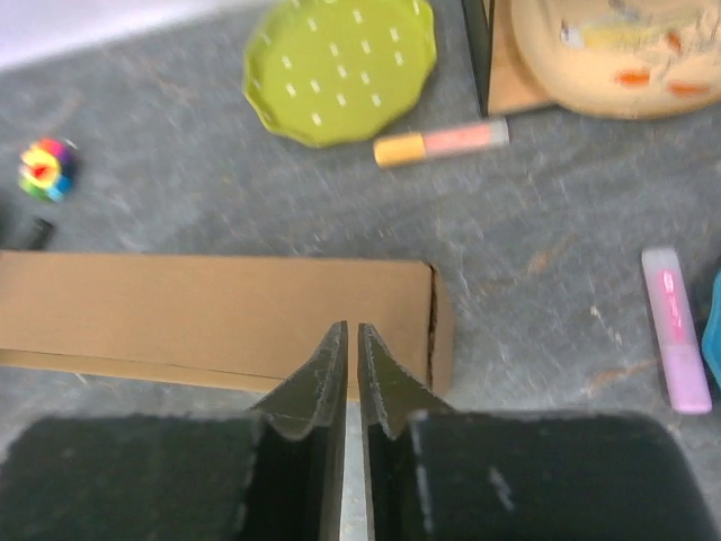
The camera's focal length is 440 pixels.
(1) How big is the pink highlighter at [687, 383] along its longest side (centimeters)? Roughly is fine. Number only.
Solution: 12
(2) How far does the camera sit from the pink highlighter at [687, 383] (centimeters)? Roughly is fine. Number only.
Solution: 30
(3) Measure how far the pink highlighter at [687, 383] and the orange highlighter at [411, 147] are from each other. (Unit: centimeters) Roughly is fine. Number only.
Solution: 28
